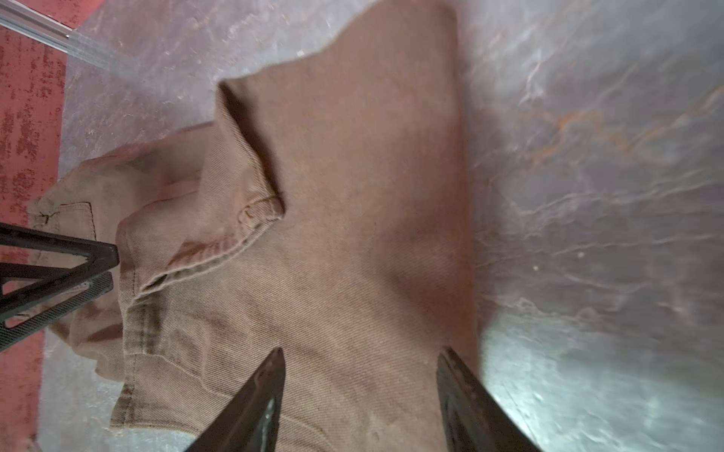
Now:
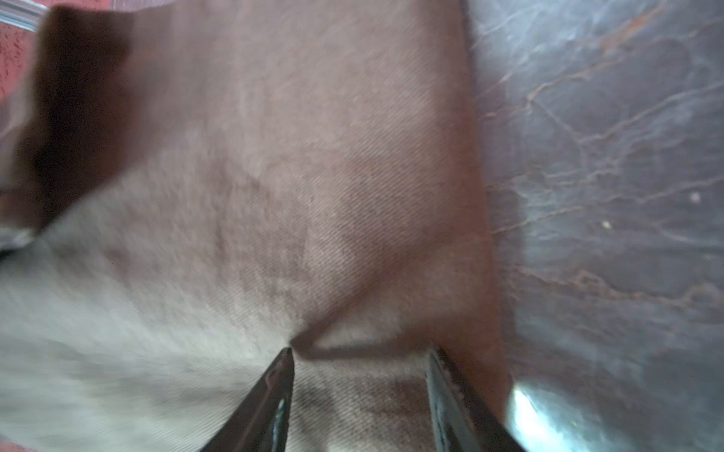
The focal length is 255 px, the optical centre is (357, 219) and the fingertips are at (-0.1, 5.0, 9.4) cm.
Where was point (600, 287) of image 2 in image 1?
[532, 309]
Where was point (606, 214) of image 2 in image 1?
[535, 261]
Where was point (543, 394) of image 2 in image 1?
[499, 388]
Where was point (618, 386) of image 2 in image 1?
[543, 376]
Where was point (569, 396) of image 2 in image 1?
[515, 388]
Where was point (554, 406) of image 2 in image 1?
[506, 396]
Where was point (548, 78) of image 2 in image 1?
[501, 171]
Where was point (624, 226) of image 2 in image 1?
[545, 269]
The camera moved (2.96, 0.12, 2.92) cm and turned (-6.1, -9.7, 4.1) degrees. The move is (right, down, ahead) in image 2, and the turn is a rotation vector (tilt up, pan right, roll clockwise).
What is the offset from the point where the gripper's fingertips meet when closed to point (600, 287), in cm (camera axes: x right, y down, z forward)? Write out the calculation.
Same point in image 1: (532, 309)
Lens distortion: small, but non-square pixels can throw off triangulation
Depth by eye ≈ 7.9 cm
Right of the camera = (x - centre x) × depth / focal length = (600 - 357) × 7.9 / 255 = 7.5 cm
Down from the camera = (y - centre y) × depth / focal length = (287 - 219) × 7.9 / 255 = 2.1 cm
From the fingertips = (right, down, depth) - fingertips = (7.5, 2.1, 7.9) - (-0.1, 5.0, 9.4) = (7.6, -2.9, -1.5) cm
Between the fingers? no
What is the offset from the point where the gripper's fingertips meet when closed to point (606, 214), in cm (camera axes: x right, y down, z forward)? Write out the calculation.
Same point in image 1: (535, 261)
Lens distortion: small
With the camera's turn undone = (535, 261) rotated by (6.1, 9.7, -4.1) degrees = (608, 221)
Shift in y = 221 - 214 = 7 px, too small to triangulate
Depth by eye ≈ 7.7 cm
Right of the camera = (x - centre x) × depth / focal length = (606 - 357) × 7.7 / 255 = 7.5 cm
Down from the camera = (y - centre y) × depth / focal length = (214 - 219) × 7.7 / 255 = -0.2 cm
From the fingertips = (right, down, depth) - fingertips = (7.5, -0.2, 7.7) - (-0.1, 5.0, 9.4) = (7.6, -5.2, -1.7) cm
Between the fingers? no
